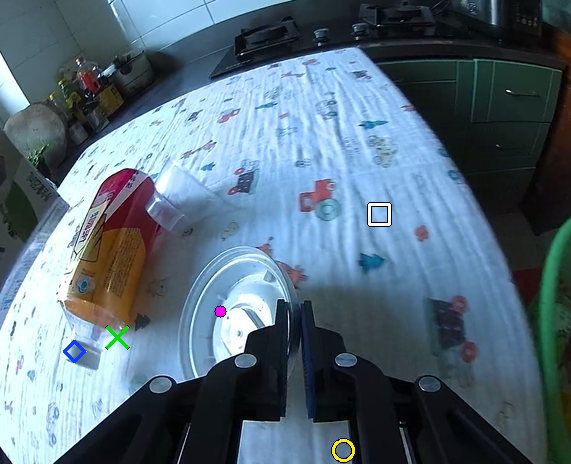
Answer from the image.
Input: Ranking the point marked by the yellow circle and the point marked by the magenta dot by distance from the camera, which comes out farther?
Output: The point marked by the magenta dot, it's more distant.
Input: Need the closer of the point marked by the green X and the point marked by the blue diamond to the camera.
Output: The nearer one is the point marked by the blue diamond.
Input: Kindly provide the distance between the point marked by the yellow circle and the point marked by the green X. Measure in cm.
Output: My estimate is 19.5 centimeters.
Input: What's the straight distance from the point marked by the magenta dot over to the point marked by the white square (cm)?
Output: About 12.9 centimeters apart.
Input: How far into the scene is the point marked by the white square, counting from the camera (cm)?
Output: The depth is 19.1 centimeters.
